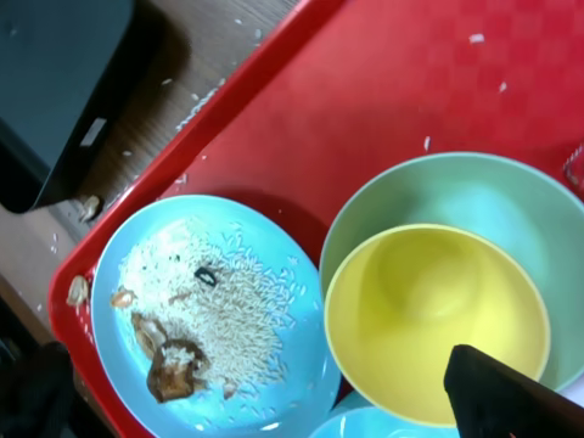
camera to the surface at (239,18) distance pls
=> 247 mm
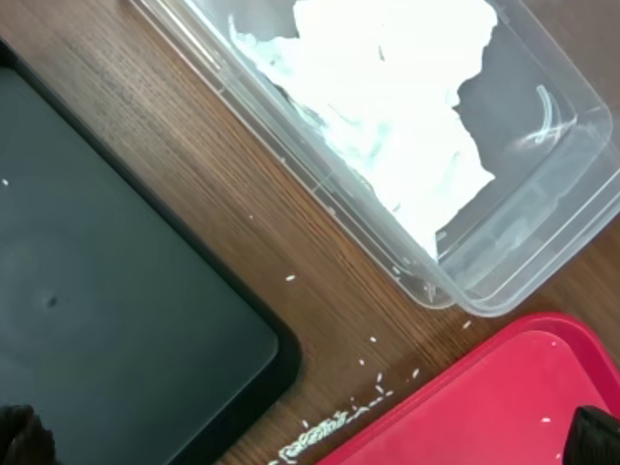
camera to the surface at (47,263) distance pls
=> 322 mm
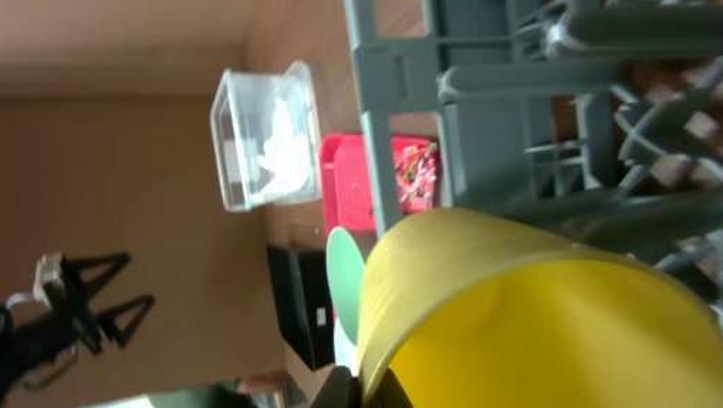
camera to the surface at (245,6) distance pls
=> 862 mm
